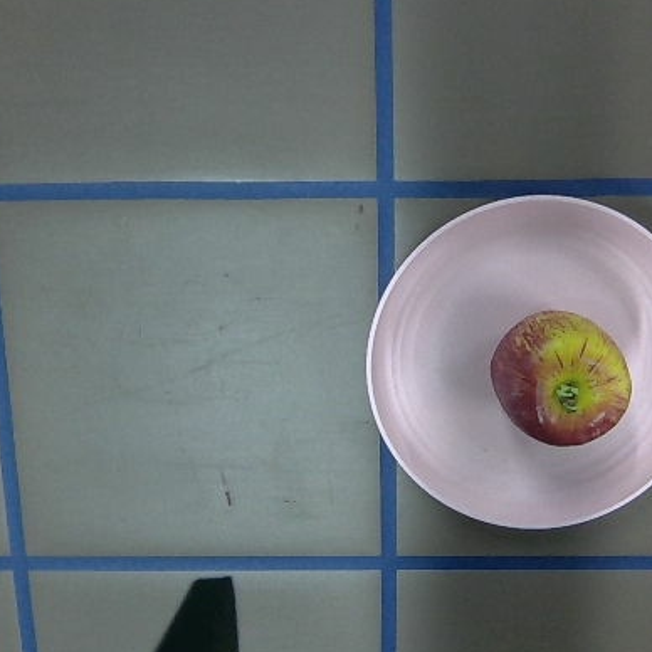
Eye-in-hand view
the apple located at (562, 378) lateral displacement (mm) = 68 to the right
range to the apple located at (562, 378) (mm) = 404
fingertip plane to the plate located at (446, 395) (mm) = 316
